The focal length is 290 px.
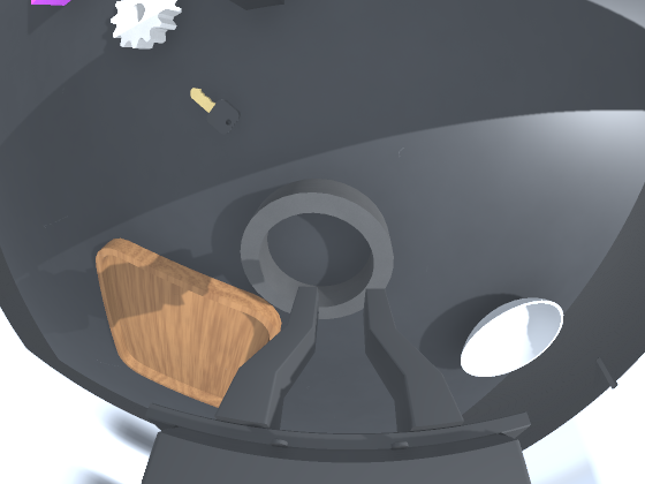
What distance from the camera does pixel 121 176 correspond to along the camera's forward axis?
0.19m

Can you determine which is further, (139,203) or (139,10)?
(139,203)

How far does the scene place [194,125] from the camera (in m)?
0.17

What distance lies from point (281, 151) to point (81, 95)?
0.597ft

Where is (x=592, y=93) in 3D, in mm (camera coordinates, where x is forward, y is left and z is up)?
(122, -193, 106)

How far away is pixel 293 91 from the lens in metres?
0.15

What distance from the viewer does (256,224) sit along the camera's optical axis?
17.5 cm

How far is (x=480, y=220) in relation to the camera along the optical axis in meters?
0.19

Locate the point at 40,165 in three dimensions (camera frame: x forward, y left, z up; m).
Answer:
(0.188, 0.290, 0.074)

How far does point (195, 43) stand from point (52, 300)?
43.5 centimetres

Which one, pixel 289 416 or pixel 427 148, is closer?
pixel 427 148

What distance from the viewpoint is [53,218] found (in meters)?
0.22

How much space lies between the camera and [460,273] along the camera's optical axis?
211 millimetres

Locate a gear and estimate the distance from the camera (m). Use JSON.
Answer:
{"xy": [151, 19], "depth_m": 0.114}

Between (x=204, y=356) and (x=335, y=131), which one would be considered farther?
(x=204, y=356)

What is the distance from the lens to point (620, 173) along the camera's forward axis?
14.6 cm

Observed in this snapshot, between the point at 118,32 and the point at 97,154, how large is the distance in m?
0.10

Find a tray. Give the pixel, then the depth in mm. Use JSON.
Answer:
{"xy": [180, 320], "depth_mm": 267}

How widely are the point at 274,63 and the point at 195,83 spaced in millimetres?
54

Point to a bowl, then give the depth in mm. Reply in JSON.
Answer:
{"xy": [511, 337], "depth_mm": 245}
